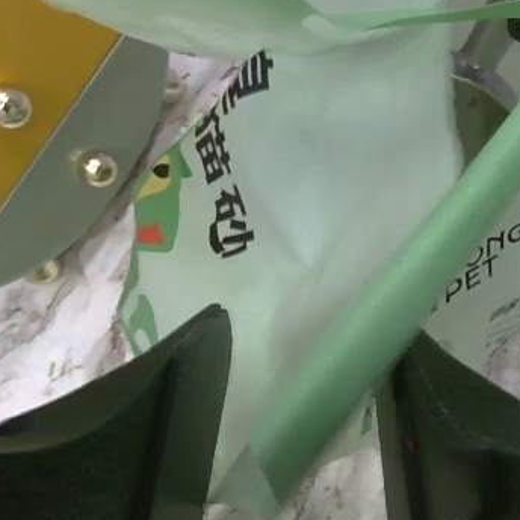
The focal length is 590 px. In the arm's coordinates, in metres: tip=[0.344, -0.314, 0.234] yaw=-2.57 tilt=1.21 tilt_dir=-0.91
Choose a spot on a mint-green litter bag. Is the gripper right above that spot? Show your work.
Mint-green litter bag: at (348, 70)
Where the gripper would land: (392, 388)
Error right in the image ≈ 0.014 m (as if seen from straight overhead; perspective puts the point's pixel left of the landing spot)
Error up in the image ≈ 0.066 m
Image right, in the arm's axes = (cos(yaw), sin(yaw)) = (cos(-2.57), sin(-2.57)) = (-0.841, -0.541)
Image up, in the arm's axes = (-sin(yaw), cos(yaw)) = (0.541, -0.841)
Move = error right * image right + error up * image up = 0.014 * (-0.841, -0.541) + 0.066 * (0.541, -0.841) = (0.024, -0.063) m
Goal = tip + move = (0.344, -0.314) + (0.024, -0.063) = (0.368, -0.377) m
Distance to move = sqrt(0.024^2 + (-0.063)^2) = 0.067 m
Lined up (within 0.02 m)? 0.067 >= 0.02, so no
